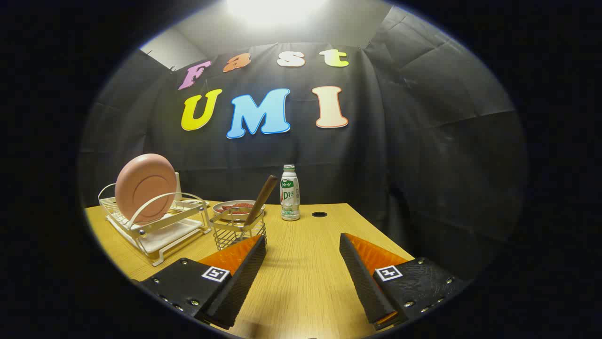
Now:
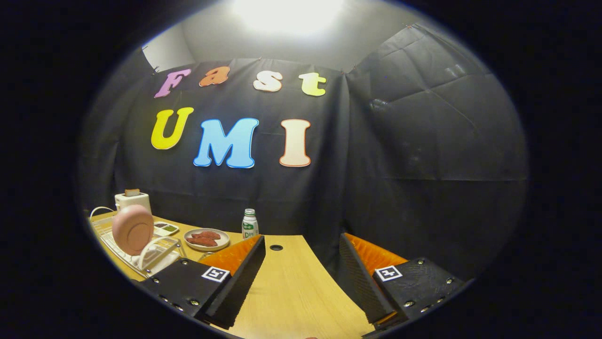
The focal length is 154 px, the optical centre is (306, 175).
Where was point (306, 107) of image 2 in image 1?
[333, 76]
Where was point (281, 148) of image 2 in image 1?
[316, 112]
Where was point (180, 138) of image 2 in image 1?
[211, 117]
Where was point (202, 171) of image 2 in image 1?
[236, 142]
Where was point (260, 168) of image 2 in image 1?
[297, 132]
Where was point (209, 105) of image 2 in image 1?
[238, 84]
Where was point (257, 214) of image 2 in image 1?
[298, 180]
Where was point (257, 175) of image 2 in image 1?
[294, 138]
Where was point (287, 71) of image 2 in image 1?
[306, 50]
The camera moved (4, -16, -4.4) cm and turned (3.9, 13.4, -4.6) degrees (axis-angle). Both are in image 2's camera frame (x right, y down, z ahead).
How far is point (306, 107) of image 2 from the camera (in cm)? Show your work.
Same point in image 1: (333, 76)
Lens distortion: too large to triangulate
Estimated depth ≈ 86.9 cm
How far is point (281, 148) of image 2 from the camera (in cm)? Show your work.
Same point in image 1: (316, 112)
Lens distortion: too large to triangulate
Estimated depth ≈ 80.5 cm
